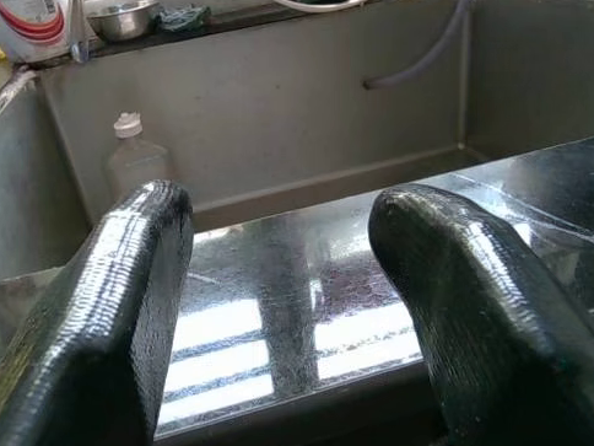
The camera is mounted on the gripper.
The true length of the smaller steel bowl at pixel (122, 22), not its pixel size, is 7.5 cm.
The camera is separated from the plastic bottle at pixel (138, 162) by 53.2 cm.
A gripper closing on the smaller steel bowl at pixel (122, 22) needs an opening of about 3.9 cm.
